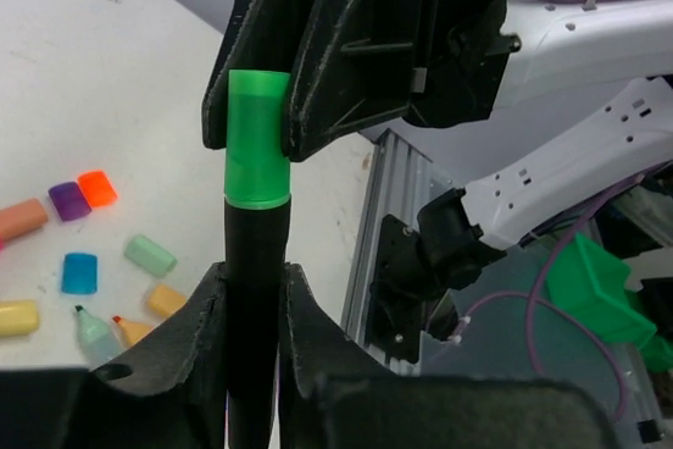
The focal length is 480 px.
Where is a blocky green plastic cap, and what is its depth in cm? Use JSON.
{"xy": [256, 183], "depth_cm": 11.4}
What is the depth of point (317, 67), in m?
0.117
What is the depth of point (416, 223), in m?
0.684
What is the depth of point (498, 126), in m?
0.748
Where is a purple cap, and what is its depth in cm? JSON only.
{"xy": [67, 198], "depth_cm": 40.4}
